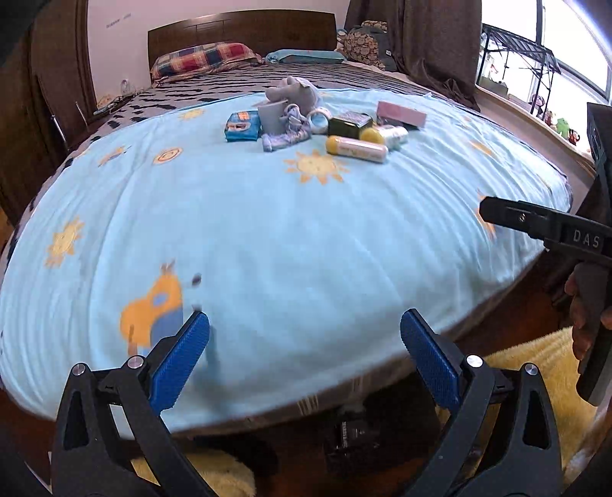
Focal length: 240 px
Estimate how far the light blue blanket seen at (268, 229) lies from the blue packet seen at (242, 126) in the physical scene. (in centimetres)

18.9 cm

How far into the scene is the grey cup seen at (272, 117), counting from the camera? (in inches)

10.4 in

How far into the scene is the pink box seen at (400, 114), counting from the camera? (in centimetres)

28.9 cm

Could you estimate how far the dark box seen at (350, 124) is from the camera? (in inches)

9.6 in

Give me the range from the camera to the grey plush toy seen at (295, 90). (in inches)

9.8 in

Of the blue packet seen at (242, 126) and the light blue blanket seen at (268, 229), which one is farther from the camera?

the blue packet

